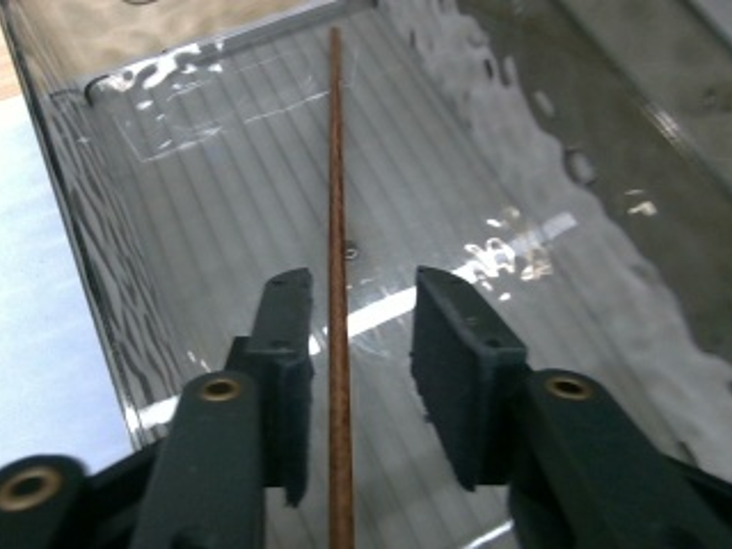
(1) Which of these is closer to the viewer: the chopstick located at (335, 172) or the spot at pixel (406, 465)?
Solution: spot at pixel (406, 465)
